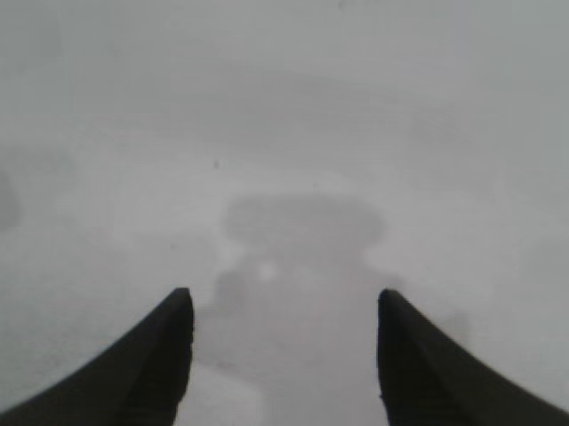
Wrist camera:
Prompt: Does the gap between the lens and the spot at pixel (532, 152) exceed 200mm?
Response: yes

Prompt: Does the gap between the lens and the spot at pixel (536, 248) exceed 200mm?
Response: yes

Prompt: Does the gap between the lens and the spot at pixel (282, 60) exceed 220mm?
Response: yes

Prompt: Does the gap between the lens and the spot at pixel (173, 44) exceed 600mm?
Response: no

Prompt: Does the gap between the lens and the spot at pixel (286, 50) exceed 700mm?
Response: no

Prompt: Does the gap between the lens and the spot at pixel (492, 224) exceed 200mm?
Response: yes

